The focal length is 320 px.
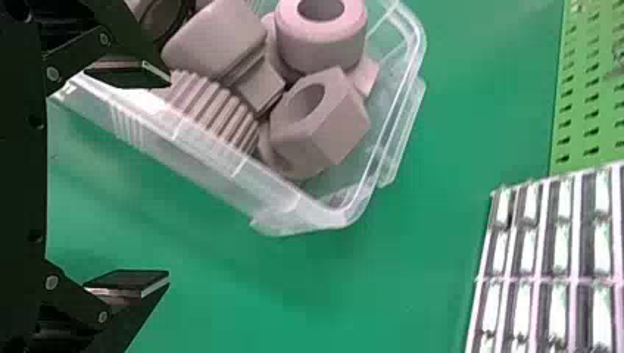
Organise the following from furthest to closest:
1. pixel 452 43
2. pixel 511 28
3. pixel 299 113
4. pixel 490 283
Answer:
pixel 511 28 > pixel 452 43 > pixel 490 283 > pixel 299 113

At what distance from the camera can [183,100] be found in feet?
0.814

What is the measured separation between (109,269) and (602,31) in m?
1.089

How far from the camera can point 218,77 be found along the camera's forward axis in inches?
11.07

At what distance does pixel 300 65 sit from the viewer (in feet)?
1.107

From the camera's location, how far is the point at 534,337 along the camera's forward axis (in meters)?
0.374

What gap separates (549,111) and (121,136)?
861 mm

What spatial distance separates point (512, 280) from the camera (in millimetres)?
438

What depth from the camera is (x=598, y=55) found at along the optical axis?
2.389 feet

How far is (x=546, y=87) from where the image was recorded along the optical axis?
757 millimetres

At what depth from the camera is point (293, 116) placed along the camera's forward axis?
0.322 m

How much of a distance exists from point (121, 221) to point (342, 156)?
21.8 centimetres

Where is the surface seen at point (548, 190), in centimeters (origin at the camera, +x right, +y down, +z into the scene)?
(34.9, 1.6, 46.8)

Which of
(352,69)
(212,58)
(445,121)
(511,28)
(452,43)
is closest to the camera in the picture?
(212,58)

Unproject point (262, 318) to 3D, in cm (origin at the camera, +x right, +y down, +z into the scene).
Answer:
(-5.4, 14.8, 33.6)

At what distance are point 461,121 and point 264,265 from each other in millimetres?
447

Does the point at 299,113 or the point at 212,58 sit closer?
the point at 212,58

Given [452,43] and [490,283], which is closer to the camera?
[490,283]

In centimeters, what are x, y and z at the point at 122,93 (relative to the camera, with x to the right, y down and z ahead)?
(-12.1, -5.5, 20.1)

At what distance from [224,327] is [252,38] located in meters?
0.280

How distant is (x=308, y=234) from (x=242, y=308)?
11.1 centimetres

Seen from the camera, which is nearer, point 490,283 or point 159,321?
point 159,321

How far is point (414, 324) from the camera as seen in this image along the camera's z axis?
0.420 m
